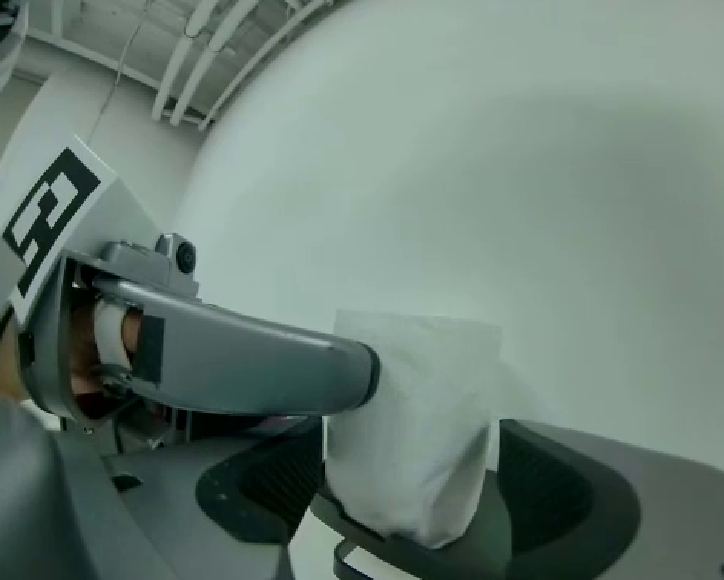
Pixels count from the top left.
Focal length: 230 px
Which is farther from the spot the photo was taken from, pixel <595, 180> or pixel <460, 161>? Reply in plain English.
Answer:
In this photo, of pixel <595, 180> and pixel <460, 161>, the more distant one is pixel <460, 161>.
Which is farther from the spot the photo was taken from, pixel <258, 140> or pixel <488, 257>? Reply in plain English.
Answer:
In this photo, of pixel <258, 140> and pixel <488, 257>, the more distant one is pixel <258, 140>.
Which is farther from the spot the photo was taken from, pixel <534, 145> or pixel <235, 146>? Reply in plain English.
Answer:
In this photo, of pixel <534, 145> and pixel <235, 146>, the more distant one is pixel <235, 146>.
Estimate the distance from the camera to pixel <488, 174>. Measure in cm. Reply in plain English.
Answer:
The camera's distance to pixel <488, 174> comes out to 18.4 cm.
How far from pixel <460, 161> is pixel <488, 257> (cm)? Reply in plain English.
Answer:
The Euclidean distance from pixel <488, 257> to pixel <460, 161> measures 10.8 cm.
